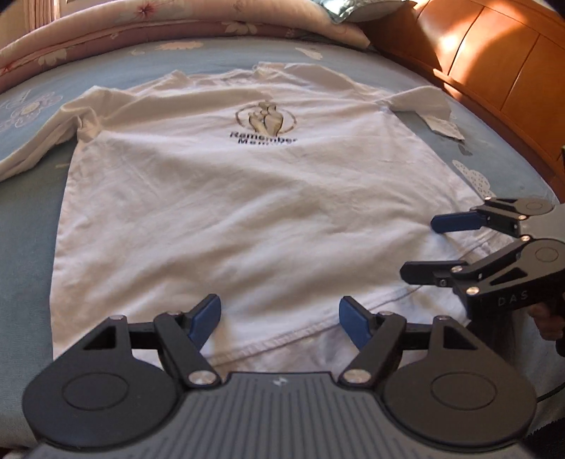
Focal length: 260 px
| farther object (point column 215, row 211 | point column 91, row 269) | point column 215, row 211 |
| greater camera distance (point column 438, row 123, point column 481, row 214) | point column 438, row 123 |
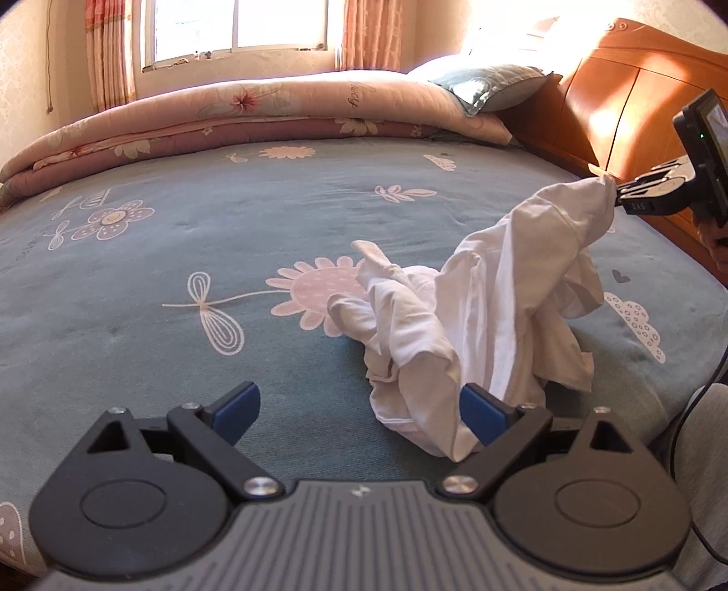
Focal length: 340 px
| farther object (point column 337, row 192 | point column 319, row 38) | point column 319, row 38 |
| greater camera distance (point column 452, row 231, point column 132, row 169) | point column 132, row 169 |
